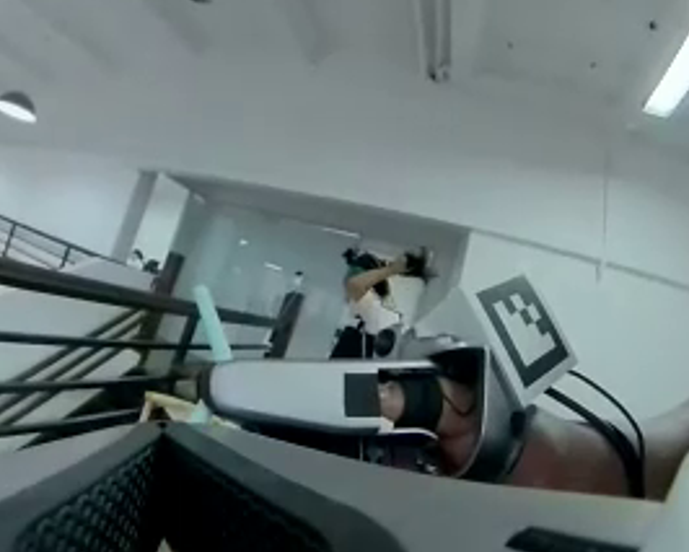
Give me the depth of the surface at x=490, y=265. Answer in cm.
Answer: ~335.4 centimetres
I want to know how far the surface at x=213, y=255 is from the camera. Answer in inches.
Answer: ~211.7 inches
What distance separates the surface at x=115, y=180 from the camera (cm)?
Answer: ~409.7 centimetres
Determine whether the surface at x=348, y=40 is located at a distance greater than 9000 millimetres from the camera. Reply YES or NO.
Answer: NO
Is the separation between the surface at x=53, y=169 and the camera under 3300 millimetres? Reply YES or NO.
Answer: NO
